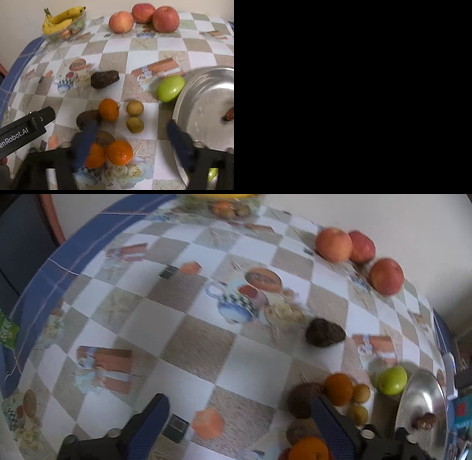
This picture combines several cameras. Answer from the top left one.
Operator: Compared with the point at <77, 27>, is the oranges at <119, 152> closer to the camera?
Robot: Yes
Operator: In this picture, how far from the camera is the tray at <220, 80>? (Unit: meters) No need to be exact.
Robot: 0.16 meters, roughly.
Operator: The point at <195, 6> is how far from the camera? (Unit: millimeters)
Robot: It's 282 millimeters away.
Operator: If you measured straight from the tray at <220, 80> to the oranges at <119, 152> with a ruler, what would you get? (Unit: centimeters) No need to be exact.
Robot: Roughly 21 centimeters.
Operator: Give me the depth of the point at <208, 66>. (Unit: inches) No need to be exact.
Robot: About 7 inches from the camera.
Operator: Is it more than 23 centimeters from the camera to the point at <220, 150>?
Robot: No
